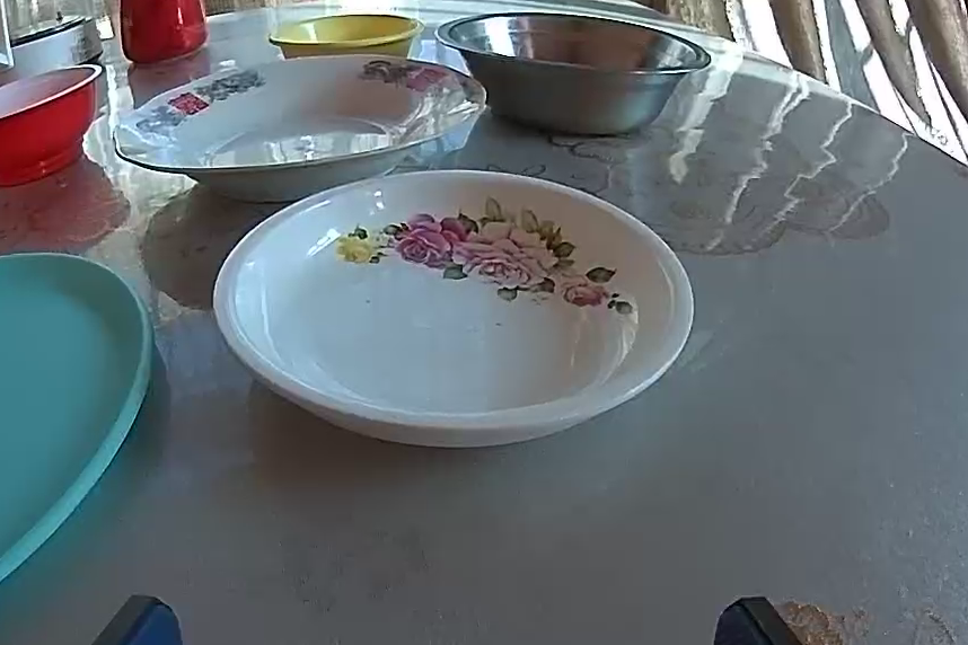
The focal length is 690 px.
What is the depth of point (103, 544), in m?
0.17
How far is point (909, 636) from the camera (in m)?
0.14
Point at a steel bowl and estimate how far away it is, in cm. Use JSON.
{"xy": [571, 70], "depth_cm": 33.9}
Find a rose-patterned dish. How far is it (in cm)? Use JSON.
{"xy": [452, 312], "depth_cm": 23.4}
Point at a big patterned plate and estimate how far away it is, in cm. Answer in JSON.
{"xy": [300, 121], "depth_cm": 38.5}
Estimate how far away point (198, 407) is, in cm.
20.7
